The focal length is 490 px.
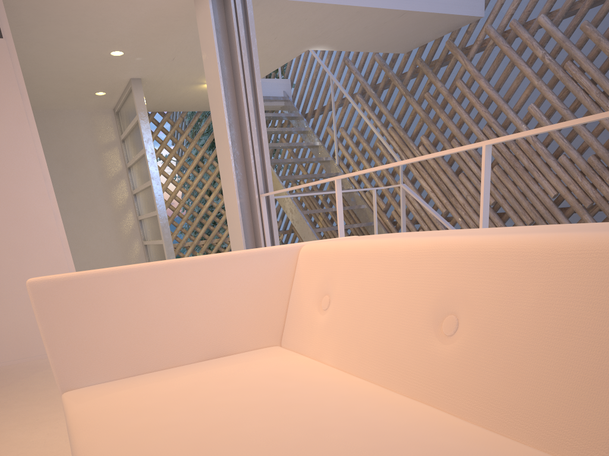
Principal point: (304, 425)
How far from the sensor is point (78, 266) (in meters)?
3.37

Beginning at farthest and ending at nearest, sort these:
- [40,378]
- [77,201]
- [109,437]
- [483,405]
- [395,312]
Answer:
[77,201] > [40,378] > [395,312] > [109,437] > [483,405]

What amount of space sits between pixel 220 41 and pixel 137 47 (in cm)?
72

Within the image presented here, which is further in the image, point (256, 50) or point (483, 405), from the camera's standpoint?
point (256, 50)

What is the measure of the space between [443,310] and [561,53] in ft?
14.3

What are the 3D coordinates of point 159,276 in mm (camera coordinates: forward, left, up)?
(669, 198, 203)

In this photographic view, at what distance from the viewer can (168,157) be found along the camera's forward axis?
11.7ft

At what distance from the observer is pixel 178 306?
69 centimetres

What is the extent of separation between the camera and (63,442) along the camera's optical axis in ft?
3.40

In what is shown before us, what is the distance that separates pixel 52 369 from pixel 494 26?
4.91 meters

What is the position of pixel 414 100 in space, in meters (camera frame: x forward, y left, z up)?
(2.70, -0.60, 1.79)

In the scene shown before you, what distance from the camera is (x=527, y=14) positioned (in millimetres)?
2156

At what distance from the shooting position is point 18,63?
155 centimetres

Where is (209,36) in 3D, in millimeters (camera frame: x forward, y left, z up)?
(1699, 331, 1349)

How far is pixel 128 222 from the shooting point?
343cm

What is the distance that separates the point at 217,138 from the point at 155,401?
1.71 metres

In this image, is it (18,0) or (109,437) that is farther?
(18,0)

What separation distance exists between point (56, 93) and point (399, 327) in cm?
318

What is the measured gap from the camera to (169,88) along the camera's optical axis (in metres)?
2.87

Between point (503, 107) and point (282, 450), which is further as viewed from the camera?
point (503, 107)

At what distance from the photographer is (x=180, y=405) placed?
519 mm

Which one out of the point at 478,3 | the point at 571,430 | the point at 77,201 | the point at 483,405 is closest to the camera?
the point at 571,430

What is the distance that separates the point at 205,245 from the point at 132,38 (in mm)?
1782
